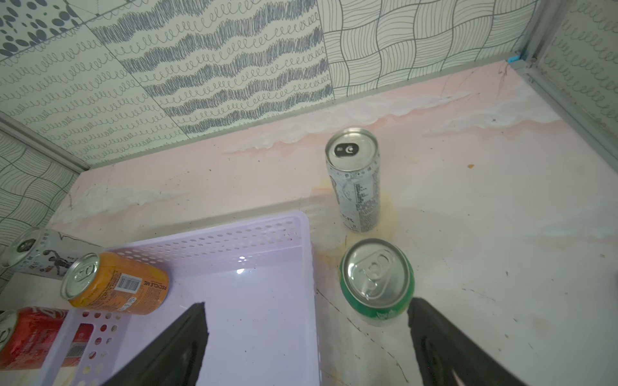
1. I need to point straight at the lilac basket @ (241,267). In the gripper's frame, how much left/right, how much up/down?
In gripper coordinates, pointing the fingers straight at the lilac basket @ (241,267) calls for a shift of 0.106 m to the left and 0.171 m down.
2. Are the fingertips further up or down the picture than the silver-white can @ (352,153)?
In the picture, the fingertips appear further down.
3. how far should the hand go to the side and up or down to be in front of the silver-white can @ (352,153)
Move 0.045 m to the right and 0.020 m up.
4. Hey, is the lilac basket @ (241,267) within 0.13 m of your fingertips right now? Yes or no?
no
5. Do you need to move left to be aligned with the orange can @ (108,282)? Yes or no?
yes
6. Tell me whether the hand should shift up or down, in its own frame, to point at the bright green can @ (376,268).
In the tool frame, pointing straight at the bright green can @ (376,268) requires the gripper to move down.
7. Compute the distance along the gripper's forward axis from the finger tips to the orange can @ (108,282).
The orange can @ (108,282) is 0.131 m ahead.
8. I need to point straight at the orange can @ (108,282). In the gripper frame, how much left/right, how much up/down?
In the gripper's own frame, pointing the fingers straight at the orange can @ (108,282) calls for a shift of 0.253 m to the left and 0.134 m down.
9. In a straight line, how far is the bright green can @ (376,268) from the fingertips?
About 0.110 m.
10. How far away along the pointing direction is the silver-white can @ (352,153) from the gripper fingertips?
Roughly 0.148 m.
